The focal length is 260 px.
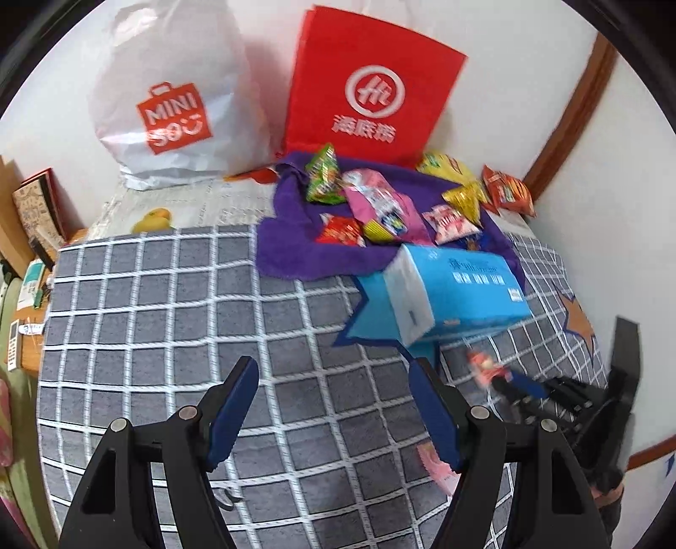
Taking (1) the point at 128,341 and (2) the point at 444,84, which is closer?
(1) the point at 128,341

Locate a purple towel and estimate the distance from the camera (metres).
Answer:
[287, 253], 0.236 metres

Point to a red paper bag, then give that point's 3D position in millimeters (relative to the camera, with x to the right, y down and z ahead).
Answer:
(371, 85), at (53, -291, 274)

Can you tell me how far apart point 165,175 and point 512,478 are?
0.57 metres

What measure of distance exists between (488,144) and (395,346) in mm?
577

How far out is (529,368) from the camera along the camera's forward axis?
260 mm

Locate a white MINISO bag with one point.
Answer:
(168,97)

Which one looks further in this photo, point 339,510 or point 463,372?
point 463,372

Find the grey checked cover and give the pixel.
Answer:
(168, 304)

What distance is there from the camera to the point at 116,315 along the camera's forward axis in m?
0.18

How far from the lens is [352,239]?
0.883 feet

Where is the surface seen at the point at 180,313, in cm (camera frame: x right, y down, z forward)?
(-13.8, 1.8, 20.5)

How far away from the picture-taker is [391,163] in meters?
0.39

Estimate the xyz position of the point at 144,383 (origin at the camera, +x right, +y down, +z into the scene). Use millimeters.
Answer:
(-155, 73, 163)

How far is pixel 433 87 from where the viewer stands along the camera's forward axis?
27.1 cm

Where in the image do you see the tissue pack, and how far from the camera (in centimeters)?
[452, 292], 21.5 centimeters

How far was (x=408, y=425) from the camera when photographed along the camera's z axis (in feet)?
0.64

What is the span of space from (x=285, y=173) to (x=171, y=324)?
0.714 feet

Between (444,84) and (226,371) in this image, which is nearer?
(226,371)

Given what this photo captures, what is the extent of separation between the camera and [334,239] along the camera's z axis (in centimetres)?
26.6

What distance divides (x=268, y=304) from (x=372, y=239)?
124mm

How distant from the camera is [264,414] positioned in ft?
0.58
